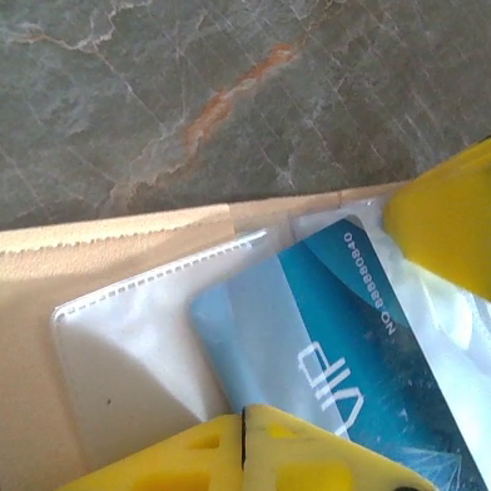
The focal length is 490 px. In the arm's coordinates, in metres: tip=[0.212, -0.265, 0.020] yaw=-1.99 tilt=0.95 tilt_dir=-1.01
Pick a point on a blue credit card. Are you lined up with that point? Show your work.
Blue credit card: pixel (306, 333)
Spot straight below the gripper: (218, 432)
Gap right in the image ≈ 0.015 m
Gap up in the image ≈ 0.020 m
Image right, in the arm's axes = (cos(yaw), sin(yaw)) = (cos(-1.99), sin(-1.99)) = (-0.407, -0.913)
Image up, in the arm's axes = (-sin(yaw), cos(yaw)) = (0.913, -0.407)
Move = gap right · image right + gap up · image up = 0.015 · (-0.407, -0.913) + 0.020 · (0.913, -0.407) = (0.012, -0.022) m
Goal = tip + move = (0.212, -0.265) + (0.012, -0.022) = (0.224, -0.287) m
Distance to move = √(0.012² + (-0.022)²) = 0.025 m
Lined up (within 0.02 m)? 0.025 ≥ 0.02, so no
